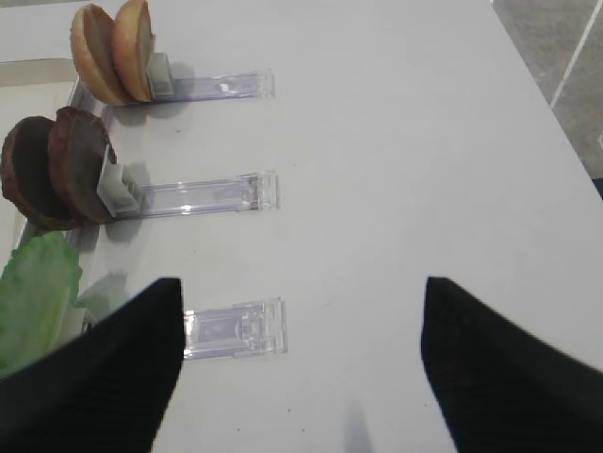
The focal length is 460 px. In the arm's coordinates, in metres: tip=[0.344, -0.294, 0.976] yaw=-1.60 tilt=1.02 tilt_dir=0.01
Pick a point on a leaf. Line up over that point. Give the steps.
Leaf: pixel (38, 296)
Going straight down, the gripper lands at: (320, 447)
Gap right in the picture ≈ -0.168 m
Gap up in the picture ≈ 0.073 m
Picture right, in the arm's axes = (cos(yaw), sin(yaw)) = (cos(-1.60), sin(-1.60)) = (-0.029, -1.000)
Picture up, in the arm's axes = (-sin(yaw), cos(yaw)) = (1.000, -0.029)
Move = gap right × picture right + gap up × picture up = -0.168 × (-0.029, -1.000) + 0.073 × (1.000, -0.029) = (0.078, 0.166) m
Goal = tip + move = (0.344, -0.294) + (0.078, 0.166) = (0.422, -0.128) m
Distance to move = √(0.078² + 0.166²) = 0.183 m
Lined up before the move (within 0.02 m)? 0.183 ≥ 0.02, so no
